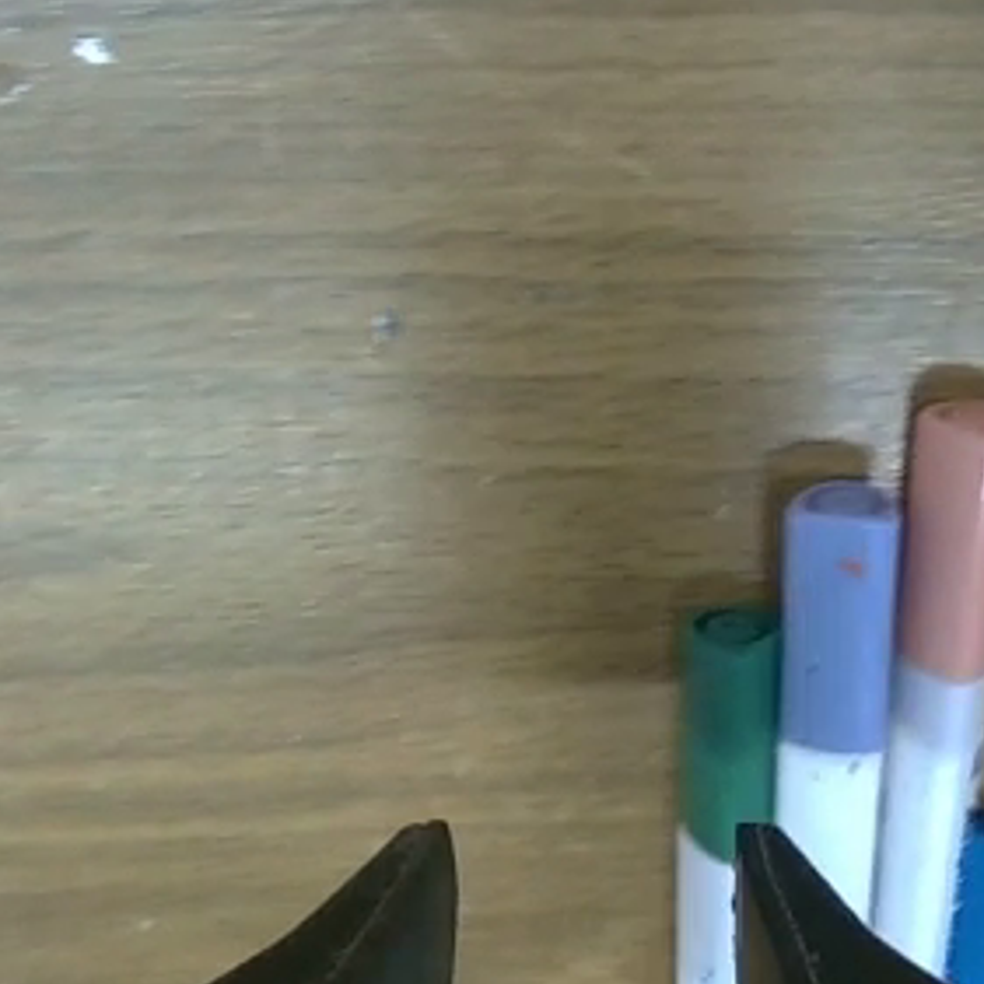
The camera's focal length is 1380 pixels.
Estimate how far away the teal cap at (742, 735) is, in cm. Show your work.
True size ~ 1.1 cm
Opposite edges: (684, 735), (775, 735)
Size in pixels = 775 - 684 = 91 px
Distance from the camera = focal length * true size / size in pixels = 1380 * 1.1 / 91 = 16.7 cm
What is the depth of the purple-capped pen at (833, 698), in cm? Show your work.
True size ~ 1.2 cm
Opposite edges: (782, 697), (887, 701)
Size in pixels = sqrt((887 - 782)**2 + (701 - 697)**2) = 105 px
Distance from the camera = focal length * true size / size in pixels = 1380 * 1.2 / 105 = 15.8 cm
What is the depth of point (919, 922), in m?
0.178
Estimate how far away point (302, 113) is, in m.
0.138
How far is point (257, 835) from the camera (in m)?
0.183
